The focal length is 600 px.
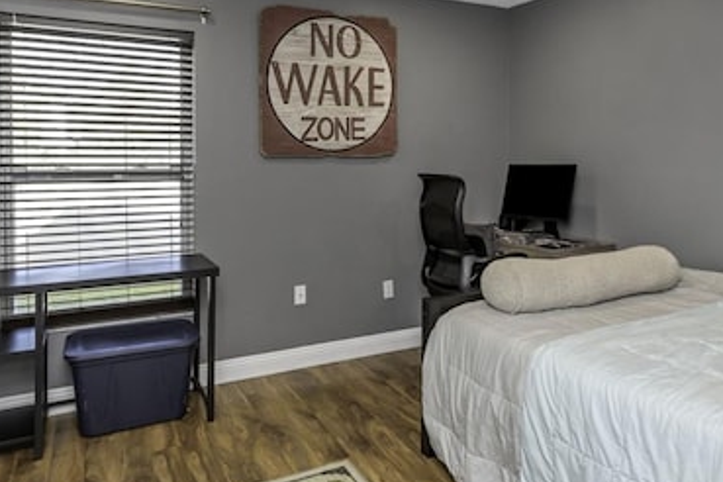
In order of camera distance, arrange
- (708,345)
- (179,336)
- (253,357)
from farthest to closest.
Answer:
(253,357), (179,336), (708,345)

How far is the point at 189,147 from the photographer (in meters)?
3.45

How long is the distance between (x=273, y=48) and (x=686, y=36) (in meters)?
2.33

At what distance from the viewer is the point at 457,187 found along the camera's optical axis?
3258 mm

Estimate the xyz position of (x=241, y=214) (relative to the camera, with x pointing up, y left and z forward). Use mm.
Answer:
(167, 687, 3610)

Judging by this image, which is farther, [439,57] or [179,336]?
[439,57]

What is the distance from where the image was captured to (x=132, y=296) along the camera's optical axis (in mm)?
3495

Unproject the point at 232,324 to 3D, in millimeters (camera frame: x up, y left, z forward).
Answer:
(-468, 735, 3657)

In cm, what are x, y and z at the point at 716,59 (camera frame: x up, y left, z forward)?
(93, -183, 286)

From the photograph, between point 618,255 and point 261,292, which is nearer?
point 618,255

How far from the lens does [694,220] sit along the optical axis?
121 inches

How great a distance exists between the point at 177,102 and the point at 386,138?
1309mm

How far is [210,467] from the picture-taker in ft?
8.92

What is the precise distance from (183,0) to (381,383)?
95.5 inches

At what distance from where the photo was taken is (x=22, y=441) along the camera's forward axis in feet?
9.56

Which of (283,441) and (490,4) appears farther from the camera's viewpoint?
(490,4)

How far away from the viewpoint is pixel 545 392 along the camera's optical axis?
6.37 feet

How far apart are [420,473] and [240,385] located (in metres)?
1.42

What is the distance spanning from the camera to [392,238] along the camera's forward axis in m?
4.07

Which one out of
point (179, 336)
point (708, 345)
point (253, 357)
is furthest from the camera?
point (253, 357)

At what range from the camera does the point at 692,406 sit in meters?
1.56

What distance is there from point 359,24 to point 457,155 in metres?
1.15

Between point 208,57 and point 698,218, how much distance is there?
2.83 m
